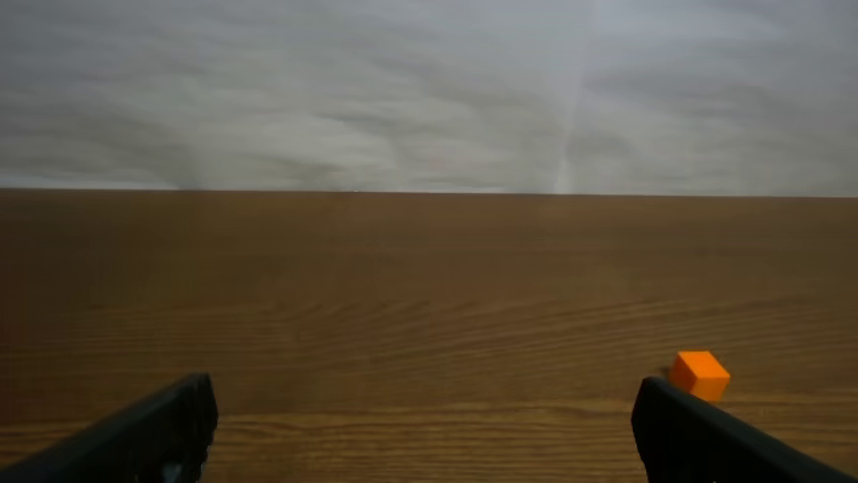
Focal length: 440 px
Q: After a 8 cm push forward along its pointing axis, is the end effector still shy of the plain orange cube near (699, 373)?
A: Yes
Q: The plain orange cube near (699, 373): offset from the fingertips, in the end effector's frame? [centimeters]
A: It's 19.4 cm right, 15.3 cm down and 18.2 cm forward in the gripper's frame.
